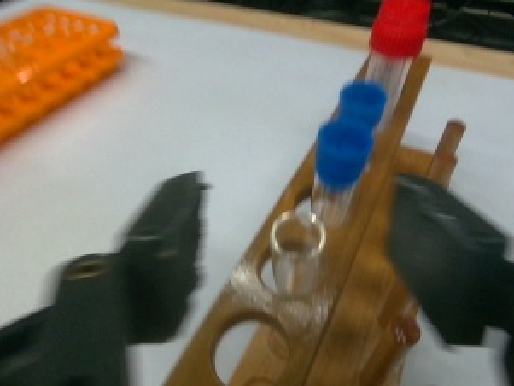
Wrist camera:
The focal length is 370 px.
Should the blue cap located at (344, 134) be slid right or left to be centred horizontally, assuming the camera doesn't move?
left
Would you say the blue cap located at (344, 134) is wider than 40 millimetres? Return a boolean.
false
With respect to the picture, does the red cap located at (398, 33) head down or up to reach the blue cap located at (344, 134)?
down
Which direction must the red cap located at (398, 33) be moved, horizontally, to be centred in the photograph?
left
